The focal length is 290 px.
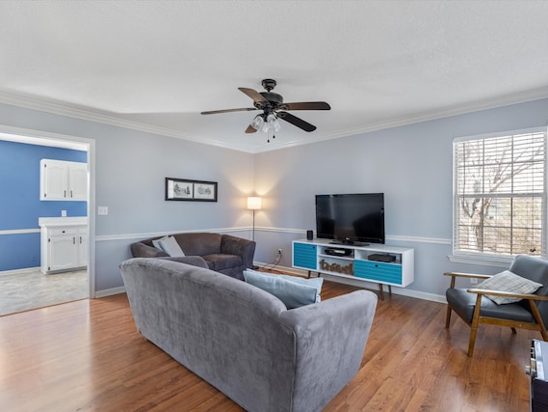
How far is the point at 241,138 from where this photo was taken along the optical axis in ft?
17.2

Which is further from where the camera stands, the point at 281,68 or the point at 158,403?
the point at 281,68

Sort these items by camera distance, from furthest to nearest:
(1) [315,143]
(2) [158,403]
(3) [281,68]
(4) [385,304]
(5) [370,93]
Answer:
(1) [315,143]
(4) [385,304]
(5) [370,93]
(3) [281,68]
(2) [158,403]

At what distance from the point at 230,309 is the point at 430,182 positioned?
3.29 metres

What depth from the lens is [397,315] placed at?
337 centimetres

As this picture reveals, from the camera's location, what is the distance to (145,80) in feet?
9.69

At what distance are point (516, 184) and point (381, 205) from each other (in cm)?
150

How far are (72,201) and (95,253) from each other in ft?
8.65

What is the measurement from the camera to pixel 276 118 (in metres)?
2.86

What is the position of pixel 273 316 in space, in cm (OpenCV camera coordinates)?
(0, 54, 145)

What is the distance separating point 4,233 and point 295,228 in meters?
5.17

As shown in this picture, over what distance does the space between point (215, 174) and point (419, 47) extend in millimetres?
4028

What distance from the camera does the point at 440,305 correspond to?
367cm

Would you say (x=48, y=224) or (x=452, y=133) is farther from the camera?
(x=48, y=224)

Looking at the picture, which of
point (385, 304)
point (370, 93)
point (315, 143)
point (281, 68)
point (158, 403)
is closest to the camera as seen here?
point (158, 403)

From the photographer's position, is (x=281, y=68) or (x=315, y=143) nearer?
(x=281, y=68)

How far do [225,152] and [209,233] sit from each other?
5.32ft

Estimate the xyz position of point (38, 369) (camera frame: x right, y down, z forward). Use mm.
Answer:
(-1802, 1247, 2331)

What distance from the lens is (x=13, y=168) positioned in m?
5.46

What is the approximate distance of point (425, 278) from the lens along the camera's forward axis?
3.89m

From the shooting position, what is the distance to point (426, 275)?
3.88 metres

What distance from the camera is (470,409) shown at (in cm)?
178

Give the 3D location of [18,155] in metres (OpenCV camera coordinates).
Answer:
(-4.59, -0.90, 5.50)
